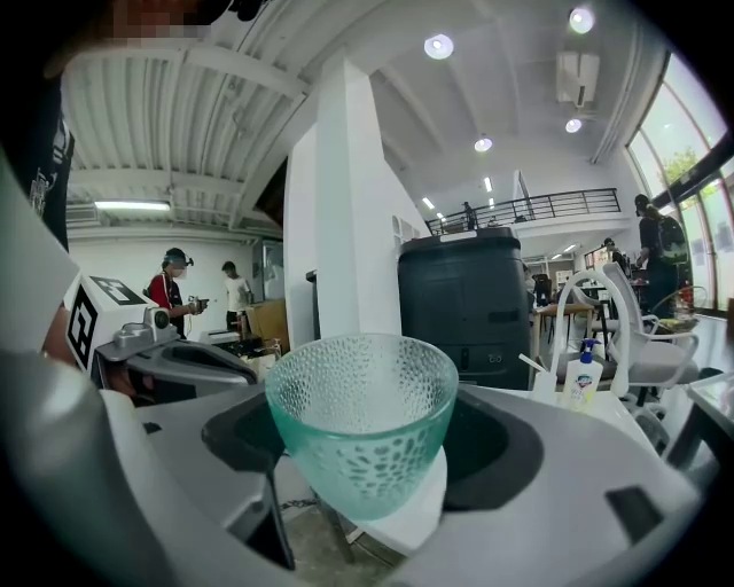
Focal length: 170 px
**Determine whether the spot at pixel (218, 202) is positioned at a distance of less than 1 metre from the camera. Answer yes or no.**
no

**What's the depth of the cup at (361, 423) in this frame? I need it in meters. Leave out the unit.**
0.10

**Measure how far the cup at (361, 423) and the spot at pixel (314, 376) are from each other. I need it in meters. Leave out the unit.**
0.05

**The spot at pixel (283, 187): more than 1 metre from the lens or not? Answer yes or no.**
yes

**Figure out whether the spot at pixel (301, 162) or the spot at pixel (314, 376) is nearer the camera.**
spot at pixel (314, 376)

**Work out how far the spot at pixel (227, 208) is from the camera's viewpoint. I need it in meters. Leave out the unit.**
2.32

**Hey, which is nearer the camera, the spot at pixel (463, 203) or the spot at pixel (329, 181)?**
spot at pixel (329, 181)

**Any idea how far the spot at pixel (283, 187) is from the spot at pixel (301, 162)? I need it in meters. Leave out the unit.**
0.76

